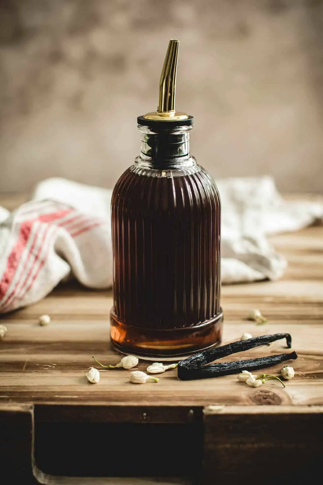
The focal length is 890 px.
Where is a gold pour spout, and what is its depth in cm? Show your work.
Position in the image: (168, 88)
Endpoints: (164, 120), (173, 38)
Size in the image = √((173 - 164)² + (120 - 38)²) = 82 px
Physical size ≈ 5.1 cm
Distance = focal length · physical size / size in the image = 890 · 5.1 / 82 = 55.4 cm
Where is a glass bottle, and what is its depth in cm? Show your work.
Position in the image: (166, 241)
Endpoints: (166, 358), (171, 40)
Size in the image = √((171 - 166)² + (358 - 40)²) = 318 px
Physical size ≈ 20.1 cm
Distance = focal length · physical size / size in the image = 890 · 20.1 / 318 = 56.3 cm
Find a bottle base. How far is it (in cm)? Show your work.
Position in the image: (165, 339)
Endpoints: (111, 341), (221, 337)
Size in the image = √((221 - 111)² + (341 - 337)²) = 110 px
Physical size ≈ 7.2 cm
Distance = focal length · physical size / size in the image = 890 · 7.2 / 110 = 58.3 cm
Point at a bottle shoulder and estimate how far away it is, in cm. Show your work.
Position in the image: (165, 189)
Endpoints: (114, 189), (217, 189)
Size in the image = 217 - 114 = 103 px
Physical size ≈ 6.4 cm
Distance = focal length · physical size / size in the image = 890 · 6.4 / 103 = 55.3 cm
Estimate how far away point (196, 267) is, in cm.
57.1
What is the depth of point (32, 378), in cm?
56.1
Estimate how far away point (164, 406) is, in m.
0.528
